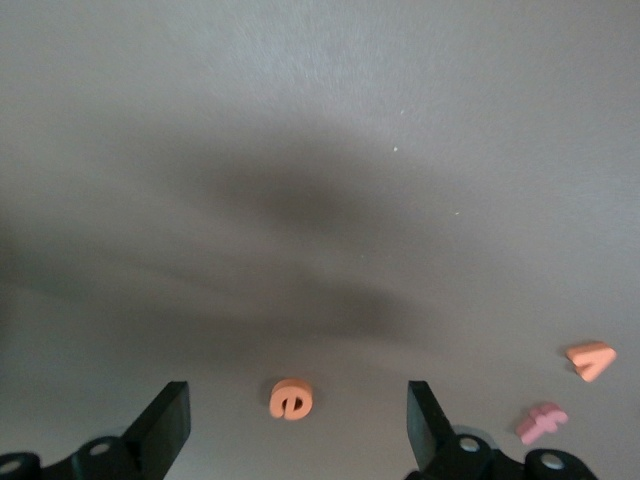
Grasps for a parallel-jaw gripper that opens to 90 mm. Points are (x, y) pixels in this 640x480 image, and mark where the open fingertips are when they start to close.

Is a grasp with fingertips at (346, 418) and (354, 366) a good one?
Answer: No

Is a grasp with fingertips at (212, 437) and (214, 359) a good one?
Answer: No

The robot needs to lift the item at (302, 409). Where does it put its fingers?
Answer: [[252, 395], [328, 397]]

